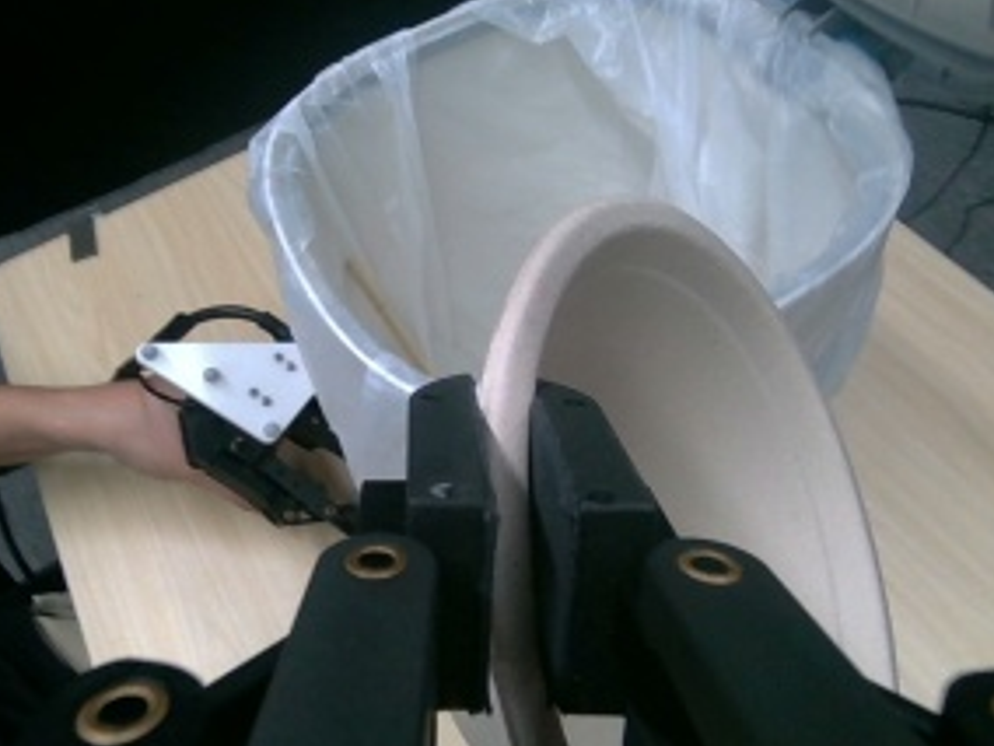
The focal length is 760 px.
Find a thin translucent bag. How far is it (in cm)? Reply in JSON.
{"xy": [659, 120], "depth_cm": 32.7}
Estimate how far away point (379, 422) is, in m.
0.235
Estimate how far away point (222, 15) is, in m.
1.210
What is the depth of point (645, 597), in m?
0.069
